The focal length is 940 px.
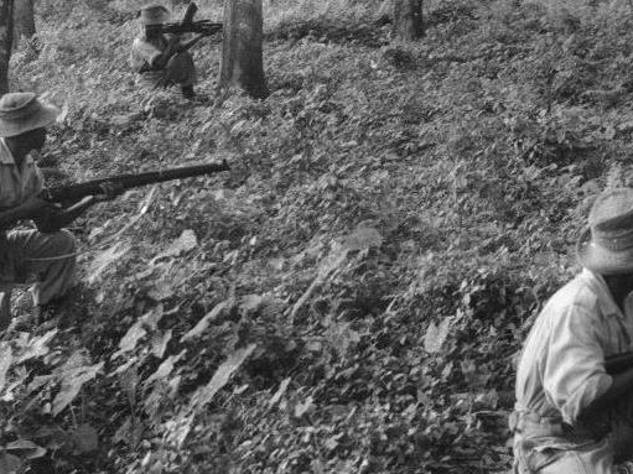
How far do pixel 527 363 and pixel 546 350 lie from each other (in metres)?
0.15

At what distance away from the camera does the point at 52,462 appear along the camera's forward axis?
478 cm

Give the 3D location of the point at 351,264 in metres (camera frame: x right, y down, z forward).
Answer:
(0.24, 0.19, 6.50)

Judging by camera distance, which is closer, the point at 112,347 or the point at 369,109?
the point at 112,347

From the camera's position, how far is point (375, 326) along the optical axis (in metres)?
6.10

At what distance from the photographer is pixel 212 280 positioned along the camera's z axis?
6552 mm

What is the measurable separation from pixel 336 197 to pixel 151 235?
161cm

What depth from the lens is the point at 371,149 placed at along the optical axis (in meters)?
9.86

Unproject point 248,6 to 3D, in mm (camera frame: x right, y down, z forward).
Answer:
(-864, -2925, 11854)

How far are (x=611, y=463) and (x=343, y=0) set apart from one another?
49.7 ft

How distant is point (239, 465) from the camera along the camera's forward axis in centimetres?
446

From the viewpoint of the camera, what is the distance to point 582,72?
12007mm

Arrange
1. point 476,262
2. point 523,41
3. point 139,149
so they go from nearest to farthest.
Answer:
point 476,262 → point 139,149 → point 523,41

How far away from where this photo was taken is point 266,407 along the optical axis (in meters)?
4.98

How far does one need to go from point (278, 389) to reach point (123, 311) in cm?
136

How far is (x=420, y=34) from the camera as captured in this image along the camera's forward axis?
1520cm

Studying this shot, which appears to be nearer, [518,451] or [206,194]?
[518,451]

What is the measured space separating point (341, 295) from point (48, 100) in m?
6.99

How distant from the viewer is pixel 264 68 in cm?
1336

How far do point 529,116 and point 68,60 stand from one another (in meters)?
7.81

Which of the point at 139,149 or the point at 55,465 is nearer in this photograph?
the point at 55,465

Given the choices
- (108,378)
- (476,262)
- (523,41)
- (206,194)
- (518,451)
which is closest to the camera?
(518,451)

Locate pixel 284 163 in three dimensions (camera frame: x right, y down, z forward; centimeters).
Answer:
(-32, -73, 931)
